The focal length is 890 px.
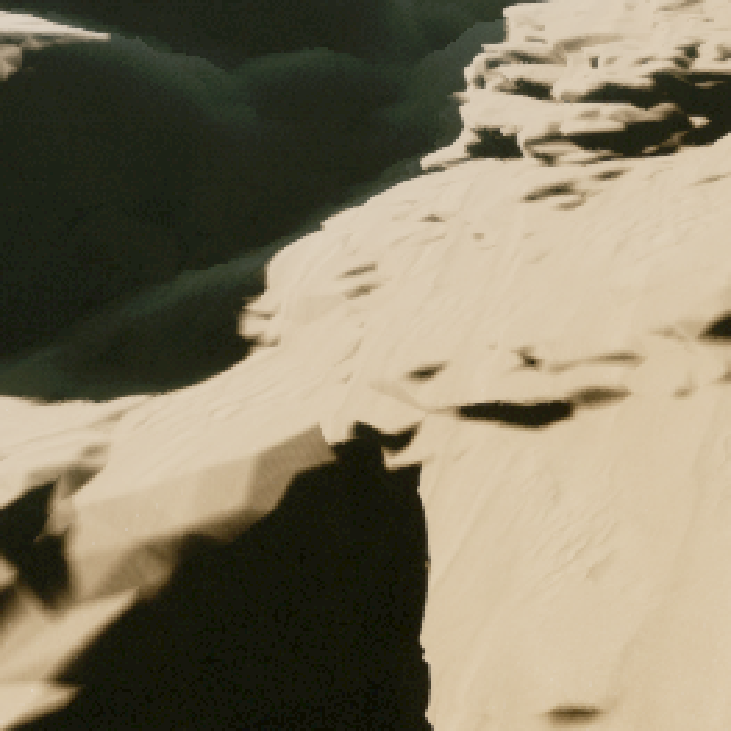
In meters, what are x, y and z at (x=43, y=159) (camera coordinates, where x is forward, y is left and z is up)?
(18.61, 6.06, 4.14)

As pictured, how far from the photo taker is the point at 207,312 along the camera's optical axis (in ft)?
55.1

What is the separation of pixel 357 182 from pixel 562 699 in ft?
65.4

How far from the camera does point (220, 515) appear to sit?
11834mm

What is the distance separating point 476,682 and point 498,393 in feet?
13.7

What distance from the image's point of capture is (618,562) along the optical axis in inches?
283

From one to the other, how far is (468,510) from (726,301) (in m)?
3.56

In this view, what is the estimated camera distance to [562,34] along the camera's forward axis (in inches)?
710

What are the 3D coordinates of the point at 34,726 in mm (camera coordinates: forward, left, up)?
(11080, 3285, -3670)

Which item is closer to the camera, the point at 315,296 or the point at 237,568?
the point at 237,568

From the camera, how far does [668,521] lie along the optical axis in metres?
7.31

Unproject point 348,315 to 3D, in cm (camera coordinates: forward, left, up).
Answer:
(1492, 18, 88)

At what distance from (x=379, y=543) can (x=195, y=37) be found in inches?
855

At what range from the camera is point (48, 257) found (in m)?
18.3

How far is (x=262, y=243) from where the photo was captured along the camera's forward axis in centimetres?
2245

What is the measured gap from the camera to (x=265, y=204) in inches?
906

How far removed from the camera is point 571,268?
39.7 feet

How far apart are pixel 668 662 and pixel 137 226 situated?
16.3 m

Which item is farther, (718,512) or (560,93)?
(560,93)

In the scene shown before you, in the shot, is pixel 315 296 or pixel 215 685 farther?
pixel 315 296

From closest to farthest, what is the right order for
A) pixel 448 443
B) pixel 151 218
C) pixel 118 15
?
1. pixel 448 443
2. pixel 151 218
3. pixel 118 15

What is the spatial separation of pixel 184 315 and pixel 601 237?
26.6 feet

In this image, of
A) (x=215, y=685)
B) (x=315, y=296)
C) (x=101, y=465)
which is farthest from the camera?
(x=315, y=296)
